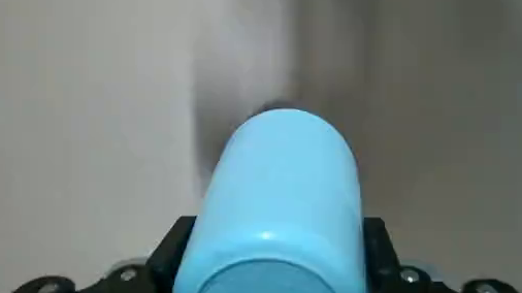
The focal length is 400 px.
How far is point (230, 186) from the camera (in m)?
0.133
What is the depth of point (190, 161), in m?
0.209
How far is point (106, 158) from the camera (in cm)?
21.0
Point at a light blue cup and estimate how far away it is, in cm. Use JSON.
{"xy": [271, 274], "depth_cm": 10.6}
